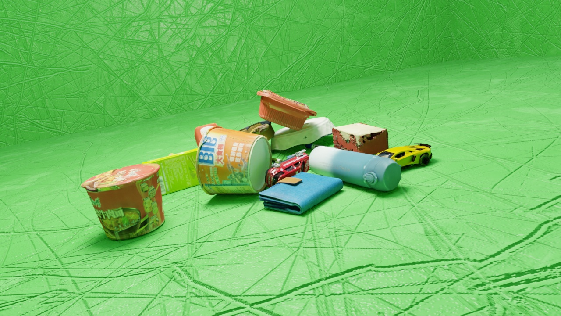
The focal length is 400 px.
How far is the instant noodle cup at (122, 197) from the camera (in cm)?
75.3
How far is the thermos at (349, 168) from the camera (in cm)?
79.3
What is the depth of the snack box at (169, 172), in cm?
96.4
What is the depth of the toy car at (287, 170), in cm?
86.3
